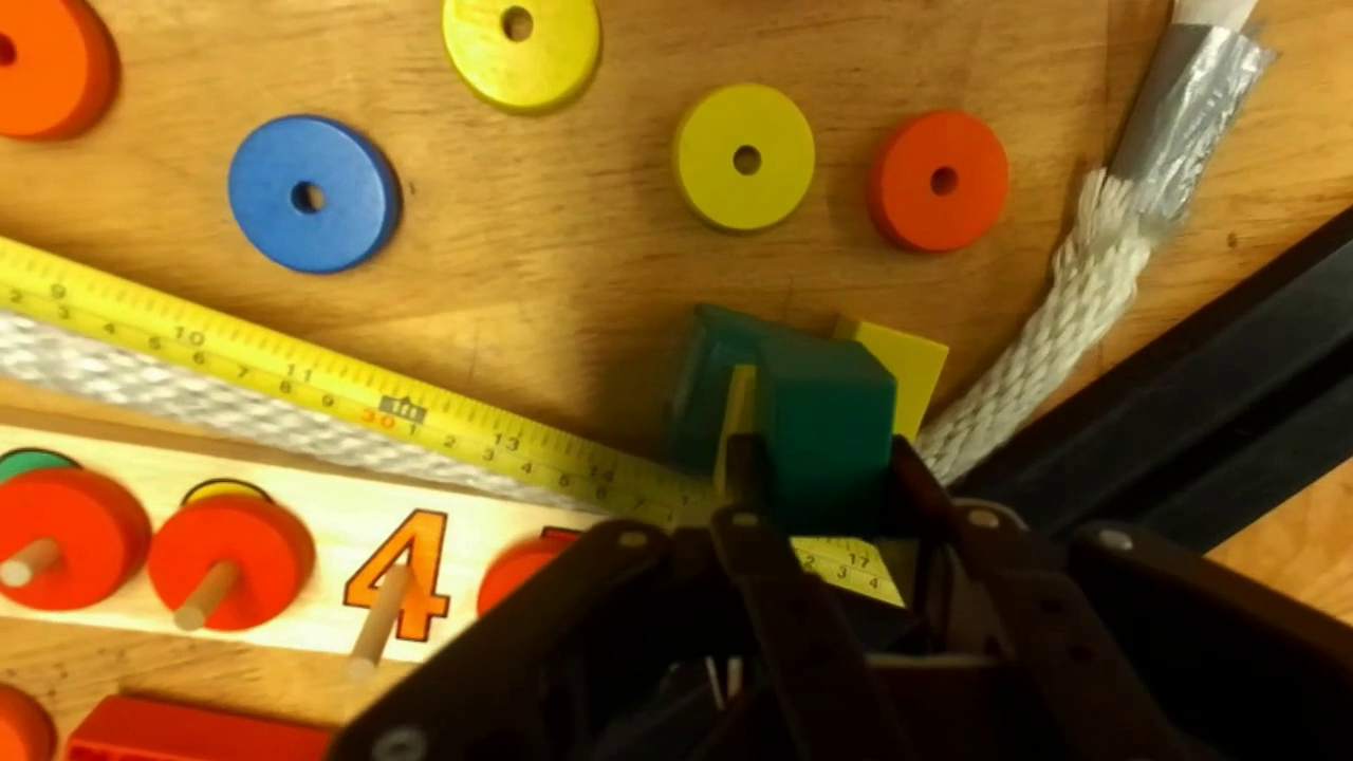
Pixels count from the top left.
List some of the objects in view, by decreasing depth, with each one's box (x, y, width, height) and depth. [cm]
black metal bar: [956, 209, 397, 342], 22.9 cm
white braided rope: [916, 169, 238, 315], 21.0 cm
yellow block: [834, 316, 115, 125], 21.0 cm
wooden number board: [0, 410, 601, 252], 20.9 cm
red disc: [869, 111, 140, 142], 20.8 cm
yellow disc: [182, 479, 91, 26], 20.1 cm
yellow disc: [674, 83, 141, 148], 19.9 cm
red disc: [147, 494, 168, 137], 19.8 cm
blue disc: [228, 115, 174, 159], 19.4 cm
red disc: [0, 468, 151, 143], 19.1 cm
white braided rope: [0, 311, 585, 197], 18.5 cm
yellow disc: [443, 0, 157, 111], 18.4 cm
yellow block: [713, 366, 43, 130], 18.0 cm
yellow tape measure: [0, 238, 901, 366], 17.4 cm

